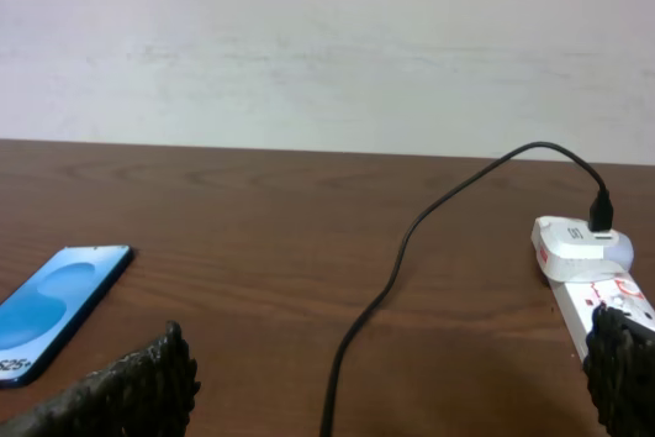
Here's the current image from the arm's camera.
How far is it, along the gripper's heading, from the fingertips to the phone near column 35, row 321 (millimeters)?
Around 177mm.
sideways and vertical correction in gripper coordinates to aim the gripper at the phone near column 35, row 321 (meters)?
0.273m left / 0.137m down.
